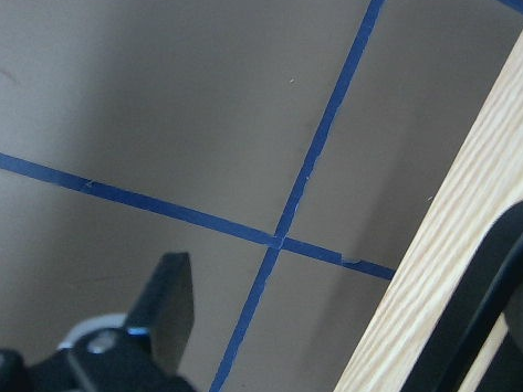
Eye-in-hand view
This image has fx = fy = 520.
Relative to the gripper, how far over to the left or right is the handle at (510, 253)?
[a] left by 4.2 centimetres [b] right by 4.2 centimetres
b

